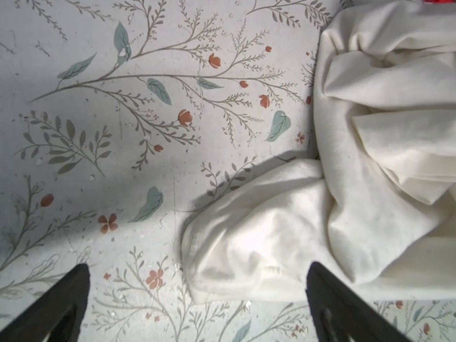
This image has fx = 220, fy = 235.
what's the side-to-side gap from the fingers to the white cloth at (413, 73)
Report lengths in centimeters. 16.8 right
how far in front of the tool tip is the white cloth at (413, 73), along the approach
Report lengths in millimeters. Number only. 112
